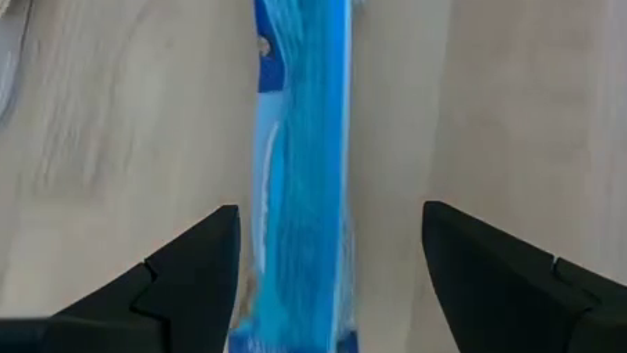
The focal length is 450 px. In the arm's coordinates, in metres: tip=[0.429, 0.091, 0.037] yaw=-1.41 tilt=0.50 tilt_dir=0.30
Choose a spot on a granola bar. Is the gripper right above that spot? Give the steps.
Granola bar: pixel (305, 148)
Going straight down, the gripper lands at: (328, 215)
Error right in the picture ≈ -0.006 m
Error up in the picture ≈ 0.019 m
Picture right, in the arm's axes = (cos(yaw), sin(yaw)) = (cos(-1.41), sin(-1.41)) = (0.160, -0.987)
Picture up, in the arm's axes = (-sin(yaw), cos(yaw)) = (0.987, 0.160)
Move = error right × picture right + error up × picture up = -0.006 × (0.160, -0.987) + 0.019 × (0.987, 0.160) = (0.018, 0.009) m
Goal = tip + move = (0.429, 0.091) + (0.018, 0.009) = (0.447, 0.100) m
Length of the move = √(0.018² + 0.009²) = 0.02012 m
Lined up (within 0.02 m)? 0.02012 ≥ 0.02, so no
